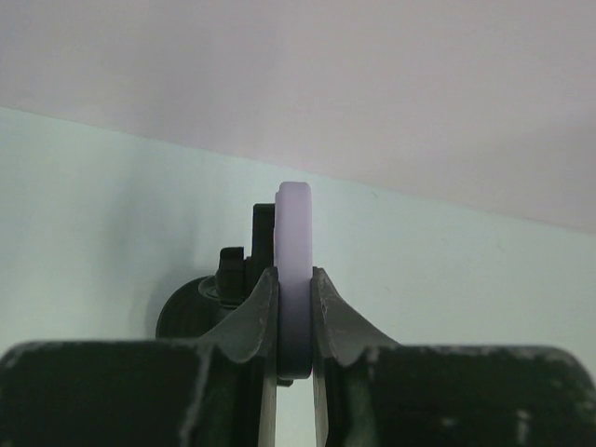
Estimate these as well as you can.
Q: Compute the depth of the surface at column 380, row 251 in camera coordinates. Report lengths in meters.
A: approx. 0.478 meters
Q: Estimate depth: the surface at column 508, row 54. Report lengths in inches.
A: approx. 11.1 inches
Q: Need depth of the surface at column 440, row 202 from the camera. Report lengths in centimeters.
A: approx. 52.6 centimeters
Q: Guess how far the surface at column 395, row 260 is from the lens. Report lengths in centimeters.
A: approx. 48.1 centimeters
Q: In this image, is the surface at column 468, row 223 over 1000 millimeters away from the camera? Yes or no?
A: no
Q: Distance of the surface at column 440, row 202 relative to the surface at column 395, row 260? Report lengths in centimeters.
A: approx. 11.9 centimeters
